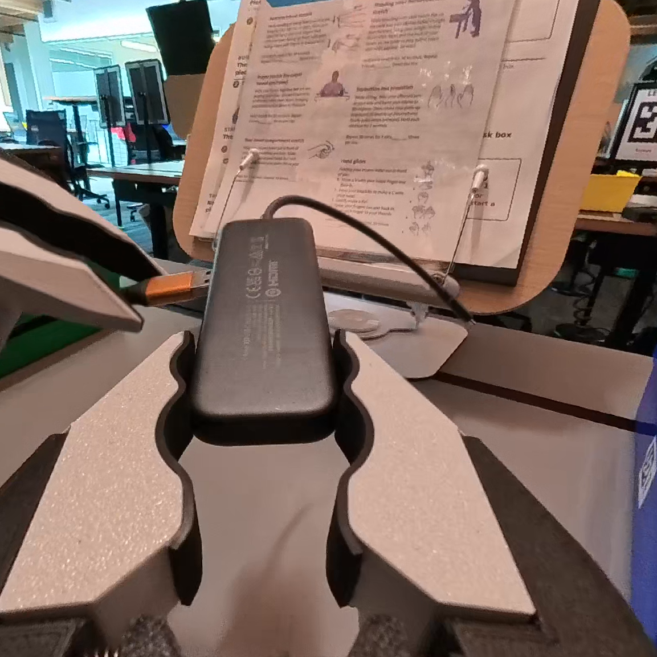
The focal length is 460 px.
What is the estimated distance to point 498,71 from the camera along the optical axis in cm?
38.6

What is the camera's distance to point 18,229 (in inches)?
5.76

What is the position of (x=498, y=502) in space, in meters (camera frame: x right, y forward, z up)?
(0.028, 0.079, -0.030)

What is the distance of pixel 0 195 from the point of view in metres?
0.168

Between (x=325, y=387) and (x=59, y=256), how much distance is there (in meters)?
0.102

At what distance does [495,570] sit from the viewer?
6.7 centimetres

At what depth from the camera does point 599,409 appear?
0.412 meters

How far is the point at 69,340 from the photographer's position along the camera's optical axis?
43.6cm

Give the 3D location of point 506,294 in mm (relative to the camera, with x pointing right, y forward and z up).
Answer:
(125, 360, 21)

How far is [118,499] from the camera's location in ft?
0.230

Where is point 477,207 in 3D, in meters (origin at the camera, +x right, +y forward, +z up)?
(0.106, 0.373, 0.086)

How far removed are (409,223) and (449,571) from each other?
1.108 ft

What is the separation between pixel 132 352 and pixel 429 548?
42.1cm

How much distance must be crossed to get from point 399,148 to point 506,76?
0.086 metres

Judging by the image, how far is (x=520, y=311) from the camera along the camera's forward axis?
107.34 inches

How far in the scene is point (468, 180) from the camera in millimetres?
379
